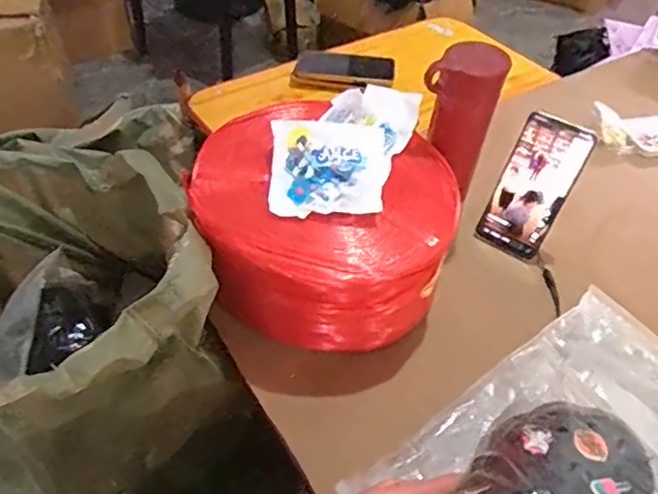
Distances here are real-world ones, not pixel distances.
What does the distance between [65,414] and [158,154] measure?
0.53 m

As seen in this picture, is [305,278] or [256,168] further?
[256,168]

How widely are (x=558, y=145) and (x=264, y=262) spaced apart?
36.2 centimetres

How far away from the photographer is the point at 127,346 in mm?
490

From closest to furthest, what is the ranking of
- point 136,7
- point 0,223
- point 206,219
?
point 206,219 → point 0,223 → point 136,7

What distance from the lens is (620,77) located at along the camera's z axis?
1.02 m

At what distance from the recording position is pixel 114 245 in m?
0.87

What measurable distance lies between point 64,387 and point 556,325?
1.582 feet

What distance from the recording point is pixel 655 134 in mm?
896

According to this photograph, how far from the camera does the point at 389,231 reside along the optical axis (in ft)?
1.82

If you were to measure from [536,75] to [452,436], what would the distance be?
0.79m

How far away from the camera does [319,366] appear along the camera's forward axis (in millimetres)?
611

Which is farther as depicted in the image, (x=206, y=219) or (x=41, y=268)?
(x=41, y=268)

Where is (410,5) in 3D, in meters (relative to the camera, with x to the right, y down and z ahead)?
(0.288, -0.859, 2.078)

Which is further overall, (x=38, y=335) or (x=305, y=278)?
(x=38, y=335)

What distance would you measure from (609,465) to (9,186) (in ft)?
2.48

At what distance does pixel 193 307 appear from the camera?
1.675 ft

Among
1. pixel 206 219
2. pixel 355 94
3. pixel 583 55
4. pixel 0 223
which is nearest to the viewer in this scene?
pixel 206 219

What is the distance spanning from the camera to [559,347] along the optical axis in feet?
2.00

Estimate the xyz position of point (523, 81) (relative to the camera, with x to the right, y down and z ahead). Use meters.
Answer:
(0.354, -0.301, 1.081)

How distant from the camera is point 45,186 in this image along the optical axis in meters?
0.78

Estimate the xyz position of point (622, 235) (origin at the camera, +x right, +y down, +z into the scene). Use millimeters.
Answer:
(370, -14, 758)

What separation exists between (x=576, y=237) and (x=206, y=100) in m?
0.59
